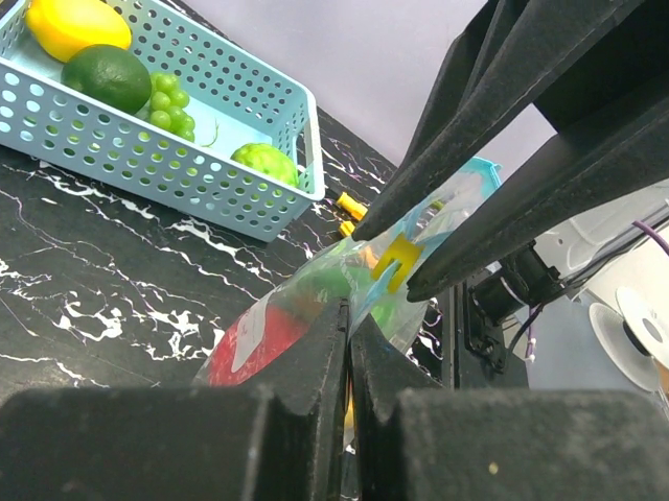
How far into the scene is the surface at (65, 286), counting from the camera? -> 32.7cm
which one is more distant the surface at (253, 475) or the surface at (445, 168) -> The surface at (445, 168)
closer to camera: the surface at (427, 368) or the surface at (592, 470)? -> The surface at (592, 470)
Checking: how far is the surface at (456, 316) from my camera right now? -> 59.1cm
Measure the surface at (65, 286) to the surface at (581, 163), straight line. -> 34.0cm
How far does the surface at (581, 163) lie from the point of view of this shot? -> 9.4cm
